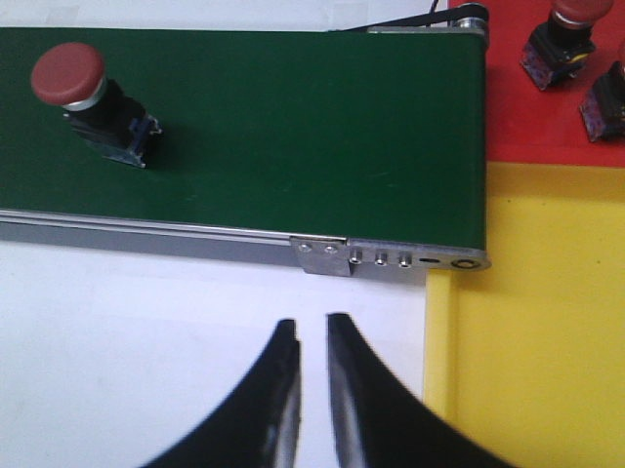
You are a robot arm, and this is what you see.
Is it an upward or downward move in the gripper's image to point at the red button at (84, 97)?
In the picture, up.
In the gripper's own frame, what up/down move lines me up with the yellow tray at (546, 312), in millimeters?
Move 91mm down.
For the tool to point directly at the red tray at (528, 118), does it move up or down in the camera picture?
Direction: up.
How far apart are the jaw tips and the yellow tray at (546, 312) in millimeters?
It's 245mm.
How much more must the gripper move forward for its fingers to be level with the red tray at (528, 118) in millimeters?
About 271mm along the axis.
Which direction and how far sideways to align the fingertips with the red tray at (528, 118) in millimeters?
Looks like 160mm to the right.
